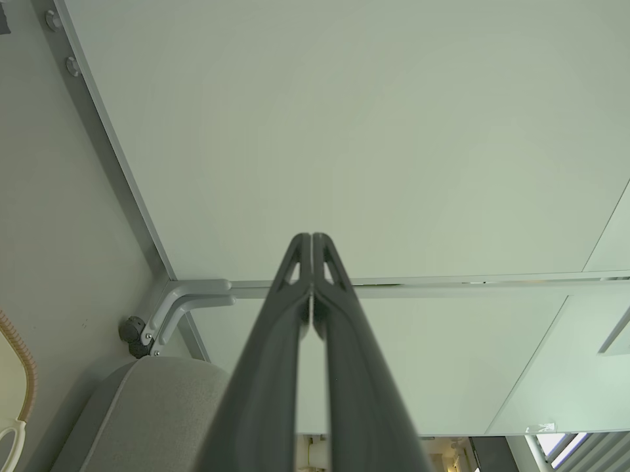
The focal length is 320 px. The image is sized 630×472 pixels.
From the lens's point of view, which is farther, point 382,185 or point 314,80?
point 382,185

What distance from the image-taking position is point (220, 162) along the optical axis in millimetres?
700

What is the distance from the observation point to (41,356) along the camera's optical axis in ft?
1.81

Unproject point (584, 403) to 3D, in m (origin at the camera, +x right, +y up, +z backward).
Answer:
(1.078, -0.672, -1.293)

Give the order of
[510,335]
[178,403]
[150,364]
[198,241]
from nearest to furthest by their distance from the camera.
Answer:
[178,403] → [150,364] → [198,241] → [510,335]

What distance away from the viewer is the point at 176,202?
30.05 inches

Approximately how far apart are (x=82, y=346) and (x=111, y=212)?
309mm

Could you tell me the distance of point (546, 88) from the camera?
0.59 m

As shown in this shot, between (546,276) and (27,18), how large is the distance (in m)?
1.31

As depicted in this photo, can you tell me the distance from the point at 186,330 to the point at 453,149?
3.162 ft

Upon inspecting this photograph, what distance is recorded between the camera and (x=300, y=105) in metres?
0.63

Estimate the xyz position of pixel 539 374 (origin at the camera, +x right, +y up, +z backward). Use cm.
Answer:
(79.7, -49.5, -116.3)

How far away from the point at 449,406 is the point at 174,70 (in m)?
1.47

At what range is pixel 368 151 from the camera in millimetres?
684

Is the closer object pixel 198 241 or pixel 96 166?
pixel 96 166

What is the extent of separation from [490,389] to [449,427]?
33.1cm

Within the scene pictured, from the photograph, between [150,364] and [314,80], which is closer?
[314,80]

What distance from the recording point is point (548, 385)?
120.9cm

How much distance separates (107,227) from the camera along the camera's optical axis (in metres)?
0.74

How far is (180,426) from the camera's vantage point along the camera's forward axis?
1.837ft

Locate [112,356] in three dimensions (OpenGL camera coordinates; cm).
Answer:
(-48.7, -29.1, -75.1)

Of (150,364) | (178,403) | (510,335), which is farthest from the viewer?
(510,335)

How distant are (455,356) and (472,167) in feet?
2.30
